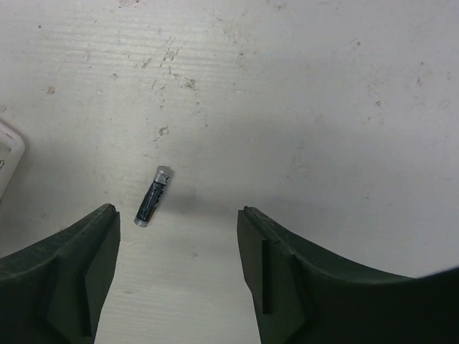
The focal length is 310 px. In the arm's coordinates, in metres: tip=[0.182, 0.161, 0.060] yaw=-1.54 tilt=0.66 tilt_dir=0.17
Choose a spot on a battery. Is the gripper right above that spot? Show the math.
Battery: pixel (164, 172)
Where the gripper would land: (188, 179)
Offset right in the picture ≈ -0.015 m
Offset up in the picture ≈ 0.005 m
Picture right, in the arm's axes = (cos(yaw), sin(yaw)) = (cos(-1.54), sin(-1.54)) = (0.031, -1.000)
Picture up, in the arm's axes = (-sin(yaw), cos(yaw)) = (1.000, 0.031)
Move = offset right × picture right + offset up × picture up = -0.015 × (0.031, -1.000) + 0.005 × (1.000, 0.031) = (0.005, 0.015) m
Target = tip + move = (0.182, 0.161) + (0.005, 0.015) = (0.187, 0.176) m
Length of the move = √(0.005² + 0.015²) = 0.016 m
Lined up (within 0.02 m)? 0.016 < 0.02, so yes
